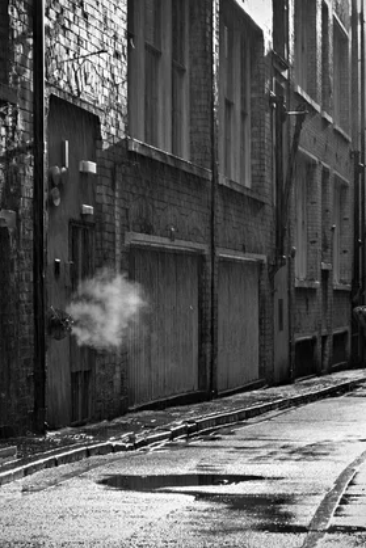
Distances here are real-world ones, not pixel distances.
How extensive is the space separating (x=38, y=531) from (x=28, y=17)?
7333 millimetres

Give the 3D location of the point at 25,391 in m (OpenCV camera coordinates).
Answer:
(-1.52, 1.13, 14.84)

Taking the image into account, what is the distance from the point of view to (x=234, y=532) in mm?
8826

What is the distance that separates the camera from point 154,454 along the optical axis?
45.1 ft

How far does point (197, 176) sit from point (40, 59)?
22.9 ft

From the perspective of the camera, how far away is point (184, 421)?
17023 millimetres

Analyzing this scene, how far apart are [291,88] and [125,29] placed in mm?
12049

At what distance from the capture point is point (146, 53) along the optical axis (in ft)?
65.9

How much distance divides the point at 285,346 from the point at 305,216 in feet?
16.5

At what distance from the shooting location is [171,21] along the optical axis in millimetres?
21033

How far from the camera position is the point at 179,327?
20878 millimetres

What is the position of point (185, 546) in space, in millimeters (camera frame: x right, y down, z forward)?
(14, 1474, 8319)

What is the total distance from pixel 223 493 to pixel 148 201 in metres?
8.91

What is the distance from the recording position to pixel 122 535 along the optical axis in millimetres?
8695

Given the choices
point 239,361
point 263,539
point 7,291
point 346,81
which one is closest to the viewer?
point 263,539

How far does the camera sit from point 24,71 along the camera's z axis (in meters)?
14.8

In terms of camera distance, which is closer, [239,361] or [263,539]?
[263,539]

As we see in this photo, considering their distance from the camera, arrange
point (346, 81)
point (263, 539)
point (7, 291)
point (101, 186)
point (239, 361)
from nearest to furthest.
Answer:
point (263, 539) < point (7, 291) < point (101, 186) < point (239, 361) < point (346, 81)

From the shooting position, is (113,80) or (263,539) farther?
(113,80)

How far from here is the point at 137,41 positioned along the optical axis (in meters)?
19.3

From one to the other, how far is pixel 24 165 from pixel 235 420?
567cm

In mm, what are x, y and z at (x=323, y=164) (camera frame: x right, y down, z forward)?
(3166, -2470, 34608)

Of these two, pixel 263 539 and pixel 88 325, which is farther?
pixel 88 325
